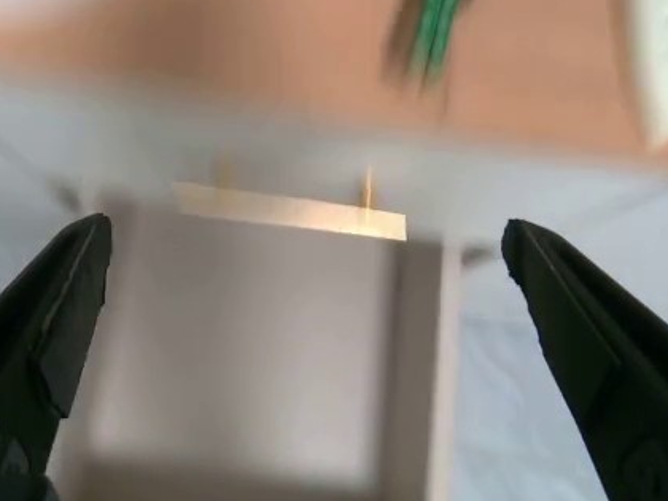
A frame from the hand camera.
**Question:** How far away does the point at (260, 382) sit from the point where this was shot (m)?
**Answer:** Around 0.55 metres

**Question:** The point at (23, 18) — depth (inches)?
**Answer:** Around 7 inches

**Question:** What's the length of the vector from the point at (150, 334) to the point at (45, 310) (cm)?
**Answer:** Around 47 centimetres

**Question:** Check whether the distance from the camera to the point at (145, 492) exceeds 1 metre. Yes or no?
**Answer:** No

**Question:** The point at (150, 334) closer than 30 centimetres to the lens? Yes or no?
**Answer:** No

